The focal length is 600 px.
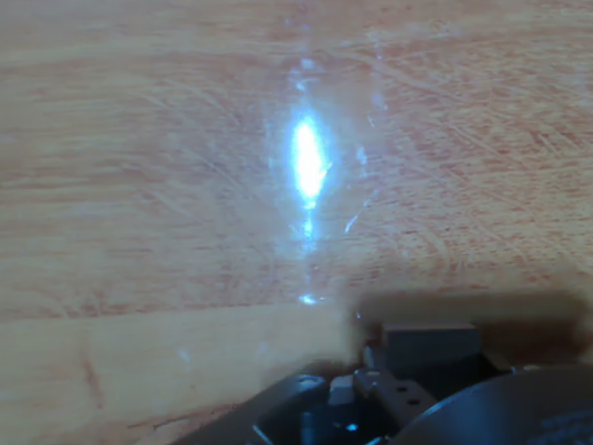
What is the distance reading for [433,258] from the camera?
24.1cm

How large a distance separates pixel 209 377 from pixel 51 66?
142mm

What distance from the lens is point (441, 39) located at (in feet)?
0.789

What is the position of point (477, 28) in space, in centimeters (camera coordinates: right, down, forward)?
(7.3, -7.8, 24.0)

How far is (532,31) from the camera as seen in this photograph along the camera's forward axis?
238 mm

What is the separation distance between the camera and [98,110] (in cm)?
25.1

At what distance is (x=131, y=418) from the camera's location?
251 mm

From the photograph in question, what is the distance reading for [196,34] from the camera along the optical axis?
0.248 meters

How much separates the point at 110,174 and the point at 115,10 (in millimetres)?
67

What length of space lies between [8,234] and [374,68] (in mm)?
163

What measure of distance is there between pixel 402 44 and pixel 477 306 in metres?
0.110

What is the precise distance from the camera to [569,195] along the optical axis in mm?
238

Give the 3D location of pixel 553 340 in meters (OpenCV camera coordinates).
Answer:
(0.103, 0.047, 0.238)

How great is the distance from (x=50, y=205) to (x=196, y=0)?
10.2 cm

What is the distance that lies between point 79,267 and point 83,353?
0.035 metres

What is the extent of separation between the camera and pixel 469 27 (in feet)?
0.787

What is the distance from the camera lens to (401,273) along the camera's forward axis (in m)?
0.242

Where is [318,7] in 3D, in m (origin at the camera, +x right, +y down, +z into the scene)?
(0.009, -0.087, 0.244)
